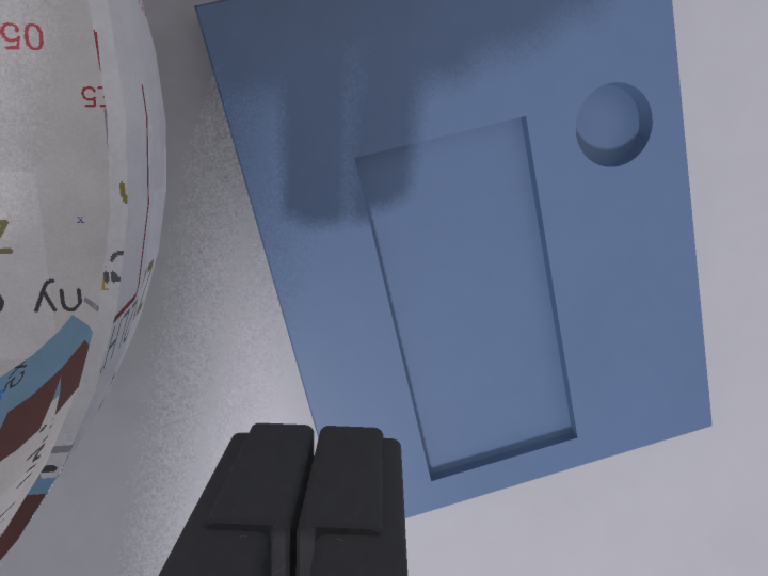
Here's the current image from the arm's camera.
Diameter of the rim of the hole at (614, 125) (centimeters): 2.2
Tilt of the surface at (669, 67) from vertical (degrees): 90
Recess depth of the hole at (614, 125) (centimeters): 0.7
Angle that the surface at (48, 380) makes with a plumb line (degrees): 21
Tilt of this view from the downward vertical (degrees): 16
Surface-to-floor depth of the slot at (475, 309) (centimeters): 0.4
